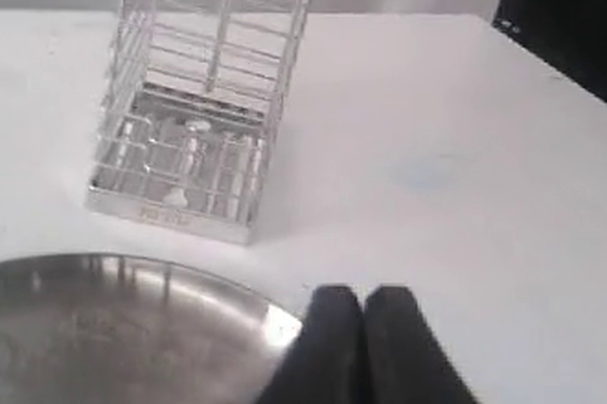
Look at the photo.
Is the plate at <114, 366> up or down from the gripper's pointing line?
Shift down.
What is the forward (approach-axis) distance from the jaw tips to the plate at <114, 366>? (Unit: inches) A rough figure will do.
10 in ahead.
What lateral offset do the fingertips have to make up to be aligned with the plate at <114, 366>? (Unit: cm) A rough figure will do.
Roughly 11 cm left for the plate at <114, 366>.
